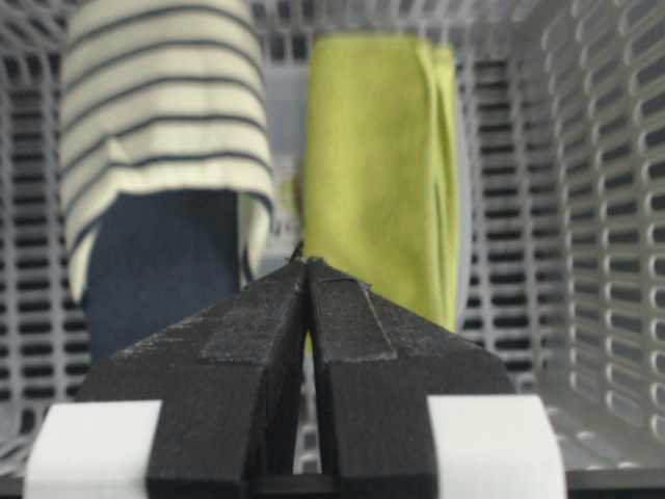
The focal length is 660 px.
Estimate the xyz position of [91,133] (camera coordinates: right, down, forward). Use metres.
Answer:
(-0.114, -0.056, 0.328)

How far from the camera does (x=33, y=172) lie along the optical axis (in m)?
0.428

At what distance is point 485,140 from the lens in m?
0.434

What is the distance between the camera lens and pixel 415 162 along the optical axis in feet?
1.105

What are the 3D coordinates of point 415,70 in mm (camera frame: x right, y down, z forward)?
(47, -87, 328)

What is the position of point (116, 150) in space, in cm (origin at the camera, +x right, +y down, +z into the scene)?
(-10.0, -4.6, 32.2)

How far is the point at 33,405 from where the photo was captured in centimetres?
42.2

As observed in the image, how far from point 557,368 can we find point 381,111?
207mm

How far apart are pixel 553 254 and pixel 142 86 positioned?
0.881 ft

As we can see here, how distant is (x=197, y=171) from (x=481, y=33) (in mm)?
206

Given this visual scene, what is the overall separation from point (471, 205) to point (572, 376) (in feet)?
0.407

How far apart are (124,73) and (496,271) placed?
258 millimetres

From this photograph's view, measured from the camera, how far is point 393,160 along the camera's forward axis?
1.127 ft

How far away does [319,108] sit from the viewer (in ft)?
1.156

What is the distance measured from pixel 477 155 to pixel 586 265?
9.8cm

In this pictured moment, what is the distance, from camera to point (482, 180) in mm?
434

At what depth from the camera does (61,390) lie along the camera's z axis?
42.2cm

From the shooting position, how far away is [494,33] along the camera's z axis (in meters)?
0.411
